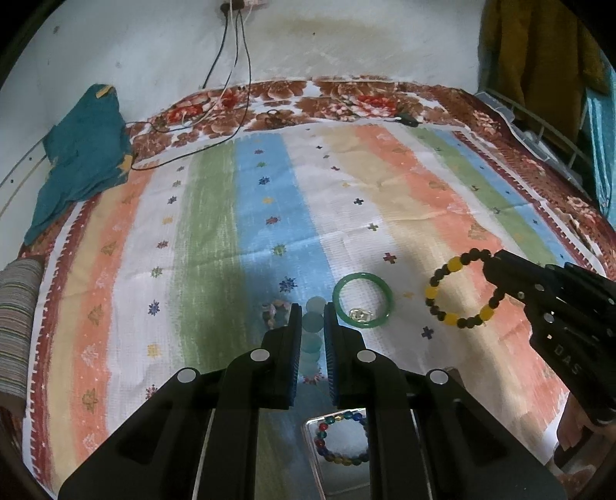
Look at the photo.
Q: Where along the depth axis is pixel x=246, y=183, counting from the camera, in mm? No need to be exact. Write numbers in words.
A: Four hundred twenty millimetres
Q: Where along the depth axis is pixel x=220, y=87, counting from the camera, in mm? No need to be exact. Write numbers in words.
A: Six hundred seventy-one millimetres
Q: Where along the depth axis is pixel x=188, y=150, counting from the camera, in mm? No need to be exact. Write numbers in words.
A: Five hundred twenty-one millimetres
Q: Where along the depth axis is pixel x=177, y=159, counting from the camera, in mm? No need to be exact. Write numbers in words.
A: Four hundred ninety-five millimetres
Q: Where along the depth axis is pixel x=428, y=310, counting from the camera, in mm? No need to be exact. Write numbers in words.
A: Two hundred sixty-two millimetres
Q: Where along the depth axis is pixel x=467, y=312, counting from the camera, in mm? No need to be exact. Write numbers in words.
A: Two hundred fifty-seven millimetres
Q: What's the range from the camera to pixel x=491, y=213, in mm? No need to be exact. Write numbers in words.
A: Three hundred eighty-eight millimetres
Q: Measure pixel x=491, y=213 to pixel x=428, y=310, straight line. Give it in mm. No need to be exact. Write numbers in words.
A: Three hundred seven millimetres
